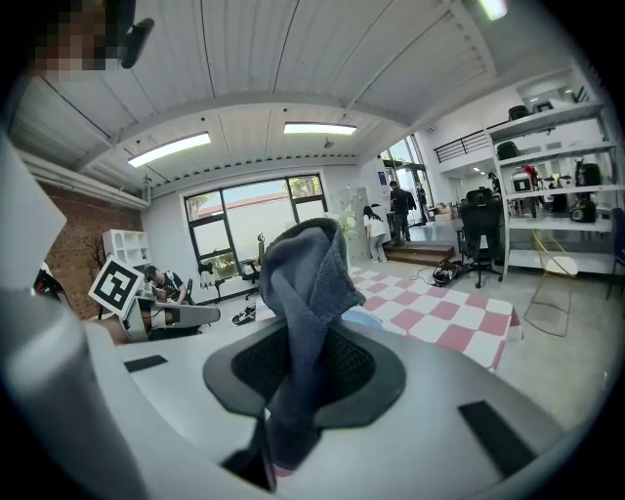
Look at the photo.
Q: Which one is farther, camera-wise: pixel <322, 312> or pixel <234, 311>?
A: Pixel <234, 311>.
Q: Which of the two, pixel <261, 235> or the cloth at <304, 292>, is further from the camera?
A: Pixel <261, 235>.
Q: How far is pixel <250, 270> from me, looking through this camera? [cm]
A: Roughly 269 cm.
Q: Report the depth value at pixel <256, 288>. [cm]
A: Roughly 313 cm.
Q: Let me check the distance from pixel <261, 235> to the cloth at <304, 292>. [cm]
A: Roughly 298 cm.
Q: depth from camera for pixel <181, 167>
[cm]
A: Roughly 215 cm.
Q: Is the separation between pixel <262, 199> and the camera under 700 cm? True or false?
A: True.
